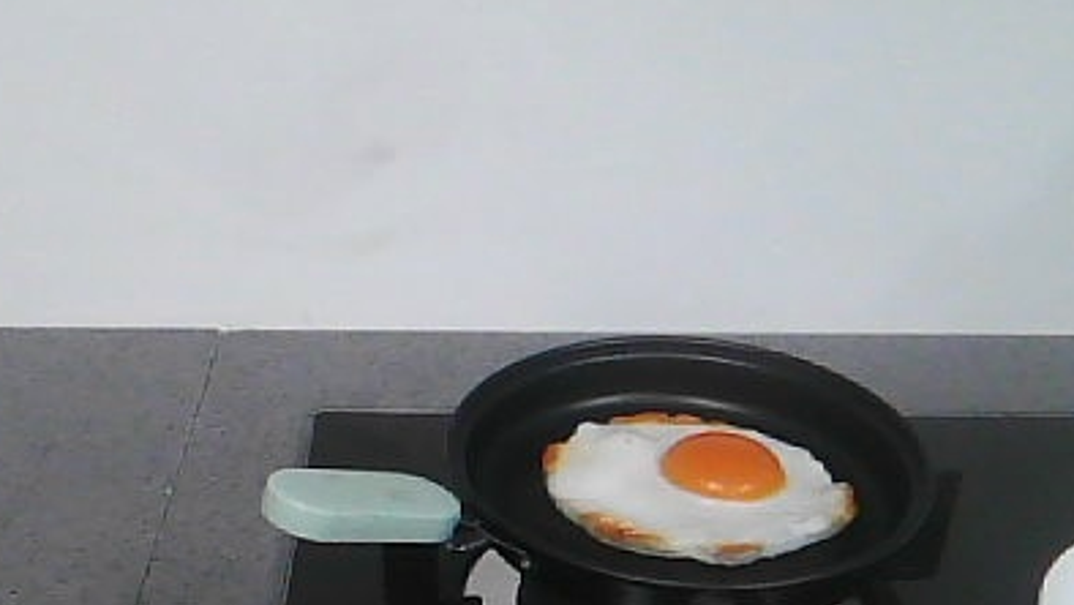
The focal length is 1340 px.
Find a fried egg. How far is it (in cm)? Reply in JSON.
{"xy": [658, 483], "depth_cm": 47.7}
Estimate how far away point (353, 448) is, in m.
0.645
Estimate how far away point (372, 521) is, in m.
0.402
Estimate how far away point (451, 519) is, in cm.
41.8
